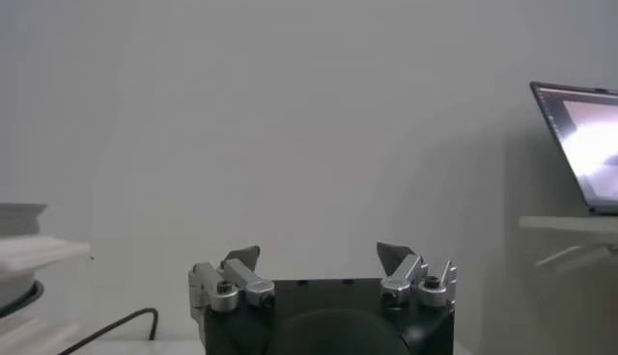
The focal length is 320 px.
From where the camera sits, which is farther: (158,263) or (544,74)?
(544,74)

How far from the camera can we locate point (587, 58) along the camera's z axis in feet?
2.04

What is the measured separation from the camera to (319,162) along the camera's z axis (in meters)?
0.56

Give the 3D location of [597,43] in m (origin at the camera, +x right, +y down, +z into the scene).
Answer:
(0.568, -0.276, 0.626)

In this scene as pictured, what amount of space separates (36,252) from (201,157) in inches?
13.83

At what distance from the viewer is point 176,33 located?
0.55 metres

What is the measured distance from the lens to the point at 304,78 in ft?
1.86

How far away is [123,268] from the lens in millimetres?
520

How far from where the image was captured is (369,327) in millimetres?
119

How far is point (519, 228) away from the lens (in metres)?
0.59

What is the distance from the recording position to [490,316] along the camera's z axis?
1.879ft

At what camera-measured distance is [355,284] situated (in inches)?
6.41

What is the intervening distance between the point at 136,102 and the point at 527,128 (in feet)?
2.35

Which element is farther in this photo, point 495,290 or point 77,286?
point 495,290

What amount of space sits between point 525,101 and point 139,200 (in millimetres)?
727

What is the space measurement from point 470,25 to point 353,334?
0.67 metres

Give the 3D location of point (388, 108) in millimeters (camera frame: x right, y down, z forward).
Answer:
(141, -135, 576)

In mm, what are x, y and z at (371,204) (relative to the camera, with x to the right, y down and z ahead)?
(106, 38, 563)

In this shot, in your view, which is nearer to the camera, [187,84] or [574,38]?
[187,84]

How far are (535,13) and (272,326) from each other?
773mm

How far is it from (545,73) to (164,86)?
713 mm
